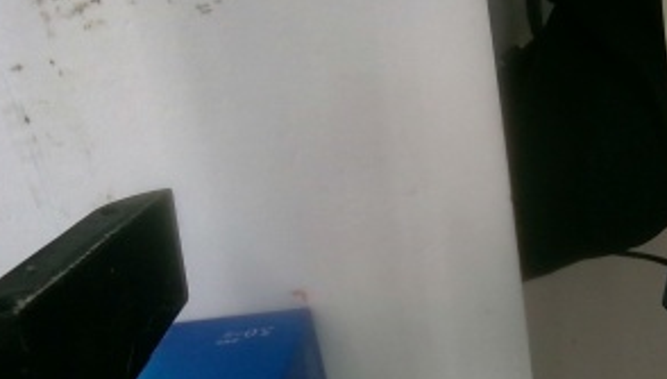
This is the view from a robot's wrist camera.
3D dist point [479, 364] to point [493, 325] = 3.0 cm
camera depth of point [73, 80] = 31.8 cm
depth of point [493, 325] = 32.0 cm
